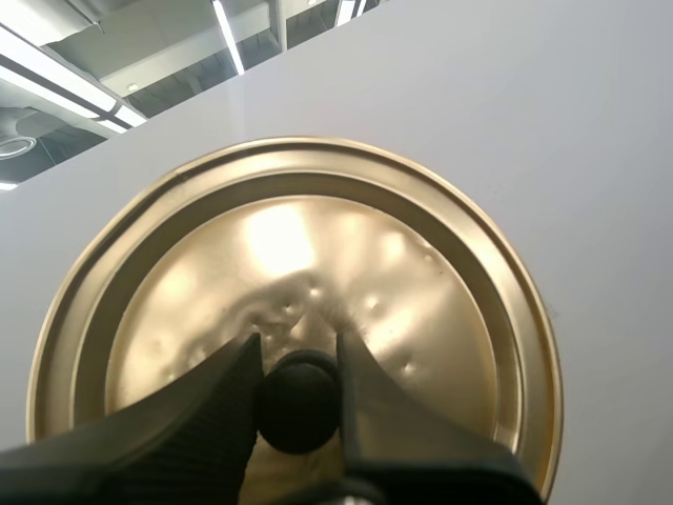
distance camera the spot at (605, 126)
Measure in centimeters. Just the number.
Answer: 28.0
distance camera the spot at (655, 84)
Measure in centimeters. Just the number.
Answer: 28.7
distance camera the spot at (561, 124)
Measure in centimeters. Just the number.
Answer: 28.0
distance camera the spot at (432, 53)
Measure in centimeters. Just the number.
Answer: 28.8
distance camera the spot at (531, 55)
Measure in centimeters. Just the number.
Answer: 29.1
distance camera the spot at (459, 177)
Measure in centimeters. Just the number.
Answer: 26.9
